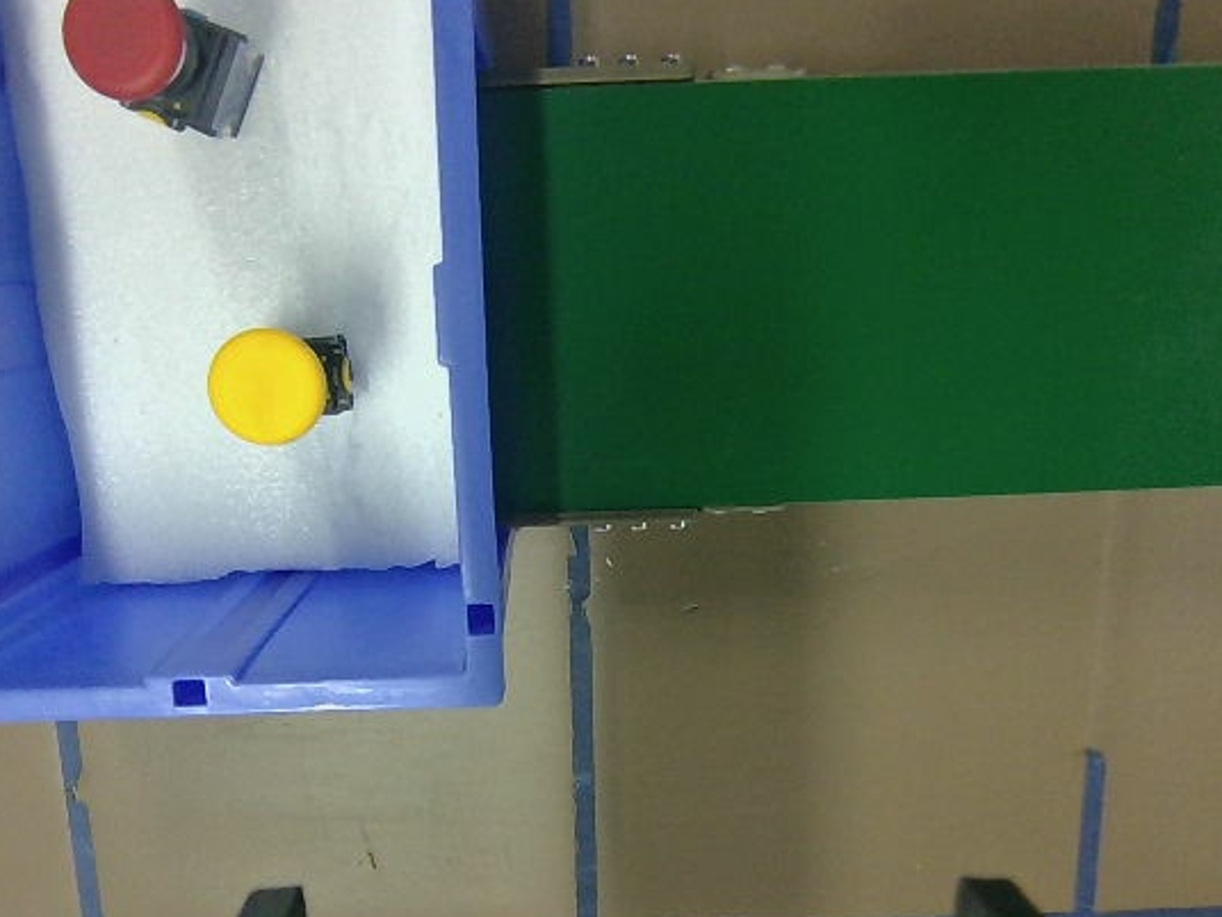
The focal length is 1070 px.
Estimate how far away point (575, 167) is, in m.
0.382
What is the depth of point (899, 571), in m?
0.475
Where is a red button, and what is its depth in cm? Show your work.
Pixel: (126, 33)
Endpoints: (64, 39), (185, 39)
Span in pixels = 185 - 64 = 121 px
True span ≈ 3.7 cm
Distance from the camera = focal length * true span / span in pixels = 1070 * 3.7 / 121 = 32.7 cm
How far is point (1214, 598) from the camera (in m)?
0.480
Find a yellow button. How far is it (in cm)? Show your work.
Pixel: (267, 377)
Endpoints: (208, 386), (327, 386)
Span in pixels = 327 - 208 = 119 px
True span ≈ 3.9 cm
Distance from the camera = focal length * true span / span in pixels = 1070 * 3.9 / 119 = 35.1 cm
